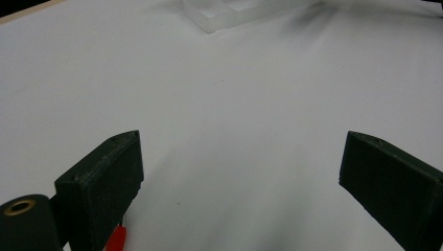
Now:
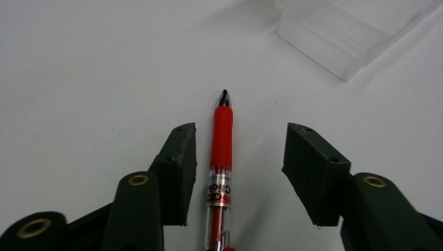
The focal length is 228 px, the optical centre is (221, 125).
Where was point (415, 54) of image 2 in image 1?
[321, 125]
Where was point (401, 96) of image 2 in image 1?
[308, 176]
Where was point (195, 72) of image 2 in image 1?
hidden
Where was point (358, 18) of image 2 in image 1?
[271, 91]
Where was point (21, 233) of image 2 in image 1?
on the gripper
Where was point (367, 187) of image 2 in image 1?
on the gripper
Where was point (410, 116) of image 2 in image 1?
[315, 199]
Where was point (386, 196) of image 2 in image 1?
on the gripper
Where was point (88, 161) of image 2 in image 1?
out of view
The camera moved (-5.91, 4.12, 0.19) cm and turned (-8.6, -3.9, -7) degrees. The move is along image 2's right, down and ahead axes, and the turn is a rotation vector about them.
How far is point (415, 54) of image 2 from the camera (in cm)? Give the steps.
In image 1: (321, 125)
Lens distortion: small
Corrected for the turn = (321, 125) rotated by (8.6, 3.9, 7) degrees = (342, 104)
Disparity in x = 342 - 415 = -73 px
Pixels from centre = 342 - 221 = 121 px
Depth = (focal length * move right - pixels from centre * move ahead) / disparity = (228 * (-5.91) - 121 * 0.19) / (-73) = (-1347.48 - 22.99) / (-73) = -1370.47 / (-73) = 18.8 cm
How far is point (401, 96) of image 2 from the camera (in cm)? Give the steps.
In image 1: (308, 176)
Lens distortion: small
Corrected for the turn = (308, 176) rotated by (8.6, 3.9, 7) degrees = (319, 153)
Disparity in x = 319 - 401 = -82 px
Pixels from centre = 319 - 221 = 98 px
Depth = (focal length * move right - pixels from centre * move ahead) / disparity = (228 * (-5.91) - 98 * 0.19) / (-82) = (-1347.48 - 18.62) / (-82) = -1366.1 / (-82) = 16.7 cm
